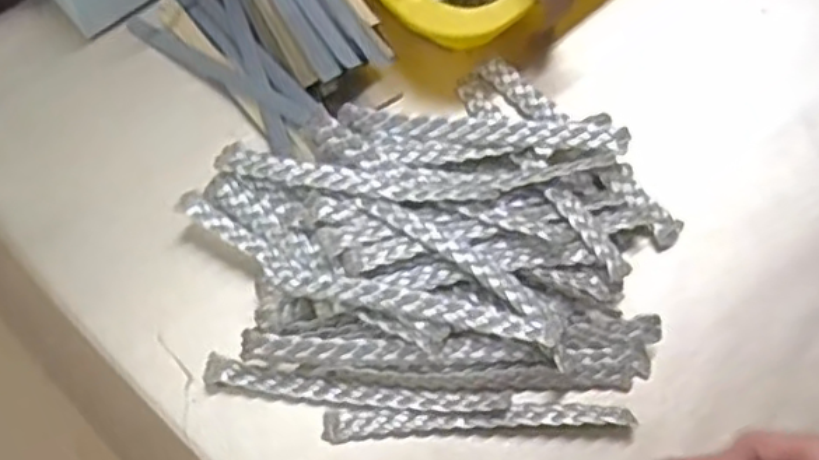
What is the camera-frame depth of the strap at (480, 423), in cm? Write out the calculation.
Edge pixels: (322, 425), (634, 415)
Physical size across the line of sight ≈ 13.7 cm
Size in pixels = √((634 − 322)² + (425 − 415)²) = 312 px
Focal length ≈ 860 px
Distance = focal length × physical size / size in pixels = 860 × 13.7 / 312 = 37.8 cm
